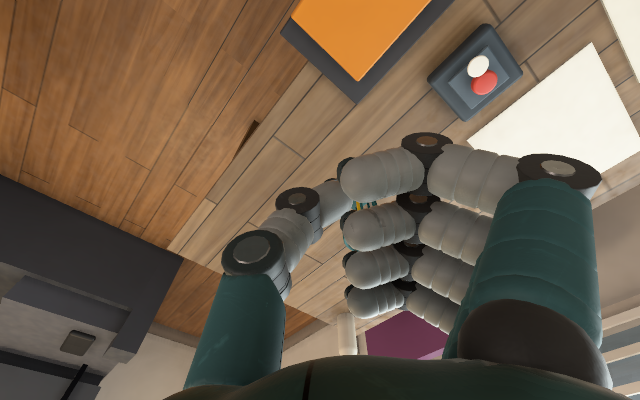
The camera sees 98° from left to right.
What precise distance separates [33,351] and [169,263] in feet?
2.611

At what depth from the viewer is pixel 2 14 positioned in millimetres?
1050

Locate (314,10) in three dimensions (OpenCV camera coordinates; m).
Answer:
(-0.008, -0.270, 0.395)

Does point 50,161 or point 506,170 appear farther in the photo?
point 50,161

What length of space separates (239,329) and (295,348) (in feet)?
8.668

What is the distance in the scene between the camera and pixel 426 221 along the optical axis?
98 millimetres

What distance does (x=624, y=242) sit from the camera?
43.62 inches

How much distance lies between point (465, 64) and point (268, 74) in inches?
36.52

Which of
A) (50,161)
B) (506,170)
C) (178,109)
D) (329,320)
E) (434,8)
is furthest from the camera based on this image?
(50,161)

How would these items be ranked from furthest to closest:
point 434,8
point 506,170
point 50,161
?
1. point 50,161
2. point 434,8
3. point 506,170

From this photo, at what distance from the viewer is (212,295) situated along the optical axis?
213.9 cm

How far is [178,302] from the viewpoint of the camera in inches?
86.44

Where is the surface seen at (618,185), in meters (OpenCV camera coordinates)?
(0.651, -0.032, 0.605)

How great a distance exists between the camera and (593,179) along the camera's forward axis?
6.6 cm

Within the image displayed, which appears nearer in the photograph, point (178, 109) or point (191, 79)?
point (191, 79)

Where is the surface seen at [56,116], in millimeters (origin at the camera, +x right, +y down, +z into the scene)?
(-1224, -388, 1288)

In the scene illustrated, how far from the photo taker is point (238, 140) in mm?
1361

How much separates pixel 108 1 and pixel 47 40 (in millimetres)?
326

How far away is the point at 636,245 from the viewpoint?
1.076 meters

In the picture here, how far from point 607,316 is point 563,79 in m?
0.964

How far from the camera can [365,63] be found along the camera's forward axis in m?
0.437

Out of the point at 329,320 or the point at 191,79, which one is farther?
the point at 191,79

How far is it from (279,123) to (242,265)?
0.459m
